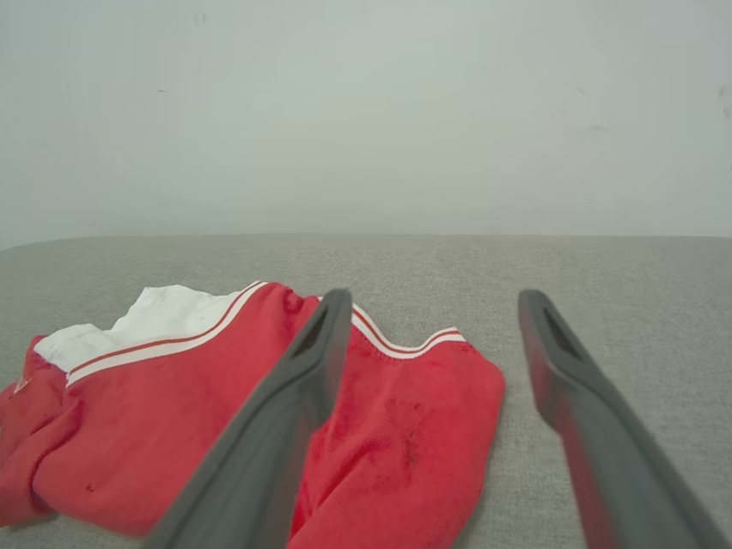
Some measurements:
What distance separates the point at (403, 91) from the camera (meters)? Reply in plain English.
In this image, the depth of the point at (403, 91) is roughly 0.591 meters.
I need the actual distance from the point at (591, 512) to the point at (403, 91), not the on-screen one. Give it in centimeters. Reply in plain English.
Going straight from the point at (591, 512) to the point at (403, 91) covers 60.7 centimeters.
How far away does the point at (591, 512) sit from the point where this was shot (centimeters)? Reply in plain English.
Measured from the camera, the point at (591, 512) is 6.3 centimeters away.
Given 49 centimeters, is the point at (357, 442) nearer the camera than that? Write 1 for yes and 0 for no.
1
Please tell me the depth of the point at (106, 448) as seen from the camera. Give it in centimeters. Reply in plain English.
In camera coordinates, the point at (106, 448) has a depth of 26.3 centimeters.
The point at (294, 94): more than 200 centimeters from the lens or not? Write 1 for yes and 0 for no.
0
